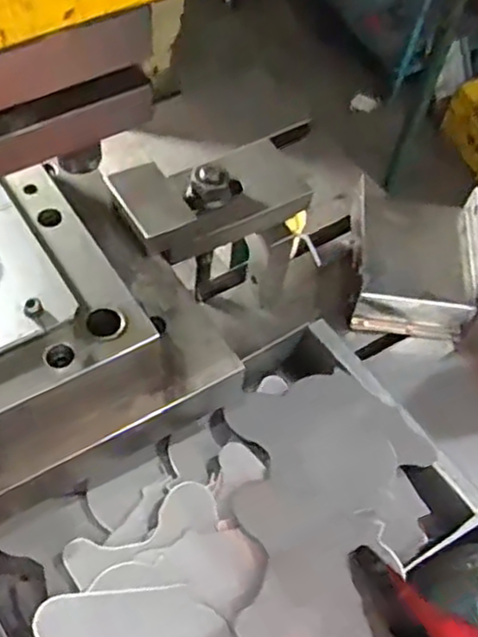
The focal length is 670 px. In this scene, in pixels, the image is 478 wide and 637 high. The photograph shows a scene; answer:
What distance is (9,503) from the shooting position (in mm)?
552

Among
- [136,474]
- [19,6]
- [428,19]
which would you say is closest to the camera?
[19,6]

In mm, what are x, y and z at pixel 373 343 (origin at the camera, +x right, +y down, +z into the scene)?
(153, 32, 782)

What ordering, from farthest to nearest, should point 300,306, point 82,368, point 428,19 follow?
point 428,19
point 300,306
point 82,368

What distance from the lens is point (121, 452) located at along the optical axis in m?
0.59

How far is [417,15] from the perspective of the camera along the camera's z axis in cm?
224.0

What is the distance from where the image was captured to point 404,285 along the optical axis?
749 mm

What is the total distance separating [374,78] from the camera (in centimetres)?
249.1

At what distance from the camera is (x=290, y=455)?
61.3 centimetres

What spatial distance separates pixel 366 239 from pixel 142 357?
0.32 meters

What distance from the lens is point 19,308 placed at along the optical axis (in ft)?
1.59

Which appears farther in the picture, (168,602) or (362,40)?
(362,40)

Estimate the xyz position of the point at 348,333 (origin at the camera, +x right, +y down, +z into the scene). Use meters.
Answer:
(0.123, 0.020, 0.772)

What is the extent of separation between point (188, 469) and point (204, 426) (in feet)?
0.14

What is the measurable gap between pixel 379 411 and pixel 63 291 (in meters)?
0.30

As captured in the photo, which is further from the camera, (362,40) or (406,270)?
(362,40)

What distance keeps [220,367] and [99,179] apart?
212 millimetres

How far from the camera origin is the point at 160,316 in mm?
558

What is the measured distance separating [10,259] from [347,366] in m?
0.33

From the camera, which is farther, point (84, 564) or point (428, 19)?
point (428, 19)

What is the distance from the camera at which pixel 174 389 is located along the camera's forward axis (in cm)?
51.8

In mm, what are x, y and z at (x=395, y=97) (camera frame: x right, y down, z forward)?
(538, -748, 2500)

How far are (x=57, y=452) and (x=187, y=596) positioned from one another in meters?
0.16
